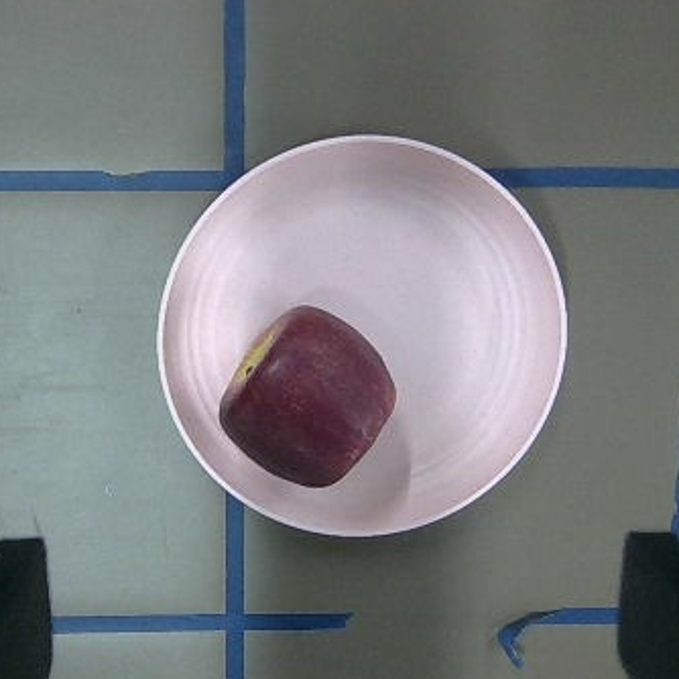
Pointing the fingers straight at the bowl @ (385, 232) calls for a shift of 40mm to the right and 21mm up.
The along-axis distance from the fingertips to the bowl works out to 321mm.
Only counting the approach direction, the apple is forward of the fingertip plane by 244mm.
